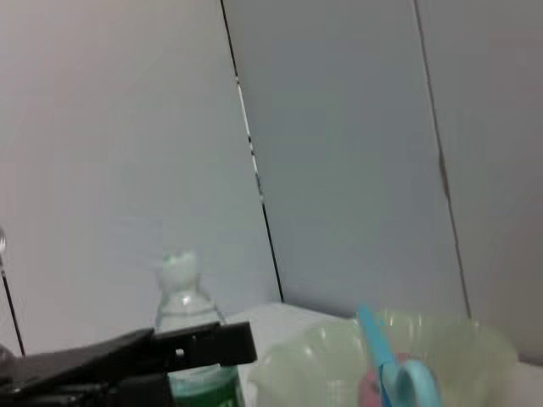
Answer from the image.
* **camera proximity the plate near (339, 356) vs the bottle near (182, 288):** the bottle
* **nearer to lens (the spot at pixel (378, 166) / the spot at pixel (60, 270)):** the spot at pixel (378, 166)
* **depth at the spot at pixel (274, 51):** 75.7 cm
